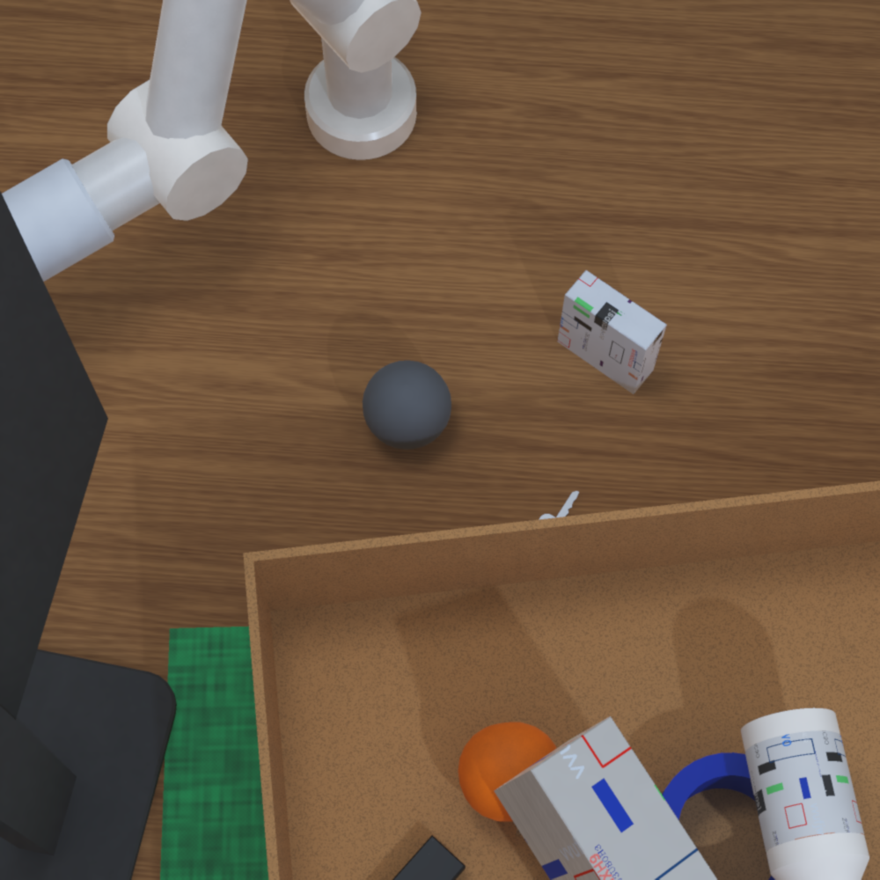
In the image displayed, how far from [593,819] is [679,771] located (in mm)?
162

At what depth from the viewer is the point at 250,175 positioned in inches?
52.10

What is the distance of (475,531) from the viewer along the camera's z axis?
107.9 centimetres

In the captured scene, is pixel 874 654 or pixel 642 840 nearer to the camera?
pixel 642 840

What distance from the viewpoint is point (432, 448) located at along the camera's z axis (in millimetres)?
1232

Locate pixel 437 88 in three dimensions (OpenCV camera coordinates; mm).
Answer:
(-2, -295, 1356)

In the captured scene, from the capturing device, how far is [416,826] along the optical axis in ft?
3.673

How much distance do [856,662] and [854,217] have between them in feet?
1.218

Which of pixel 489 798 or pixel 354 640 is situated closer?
pixel 489 798

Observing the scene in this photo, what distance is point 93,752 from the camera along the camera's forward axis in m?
1.132

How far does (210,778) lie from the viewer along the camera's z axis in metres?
1.135

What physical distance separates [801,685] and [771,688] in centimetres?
2.2

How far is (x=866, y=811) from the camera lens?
1.124 m

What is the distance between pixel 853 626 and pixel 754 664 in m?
0.079

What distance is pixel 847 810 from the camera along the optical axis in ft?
3.342

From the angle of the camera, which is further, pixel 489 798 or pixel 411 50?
pixel 411 50

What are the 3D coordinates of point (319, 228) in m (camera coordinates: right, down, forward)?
(-0.098, -0.171, 1.305)
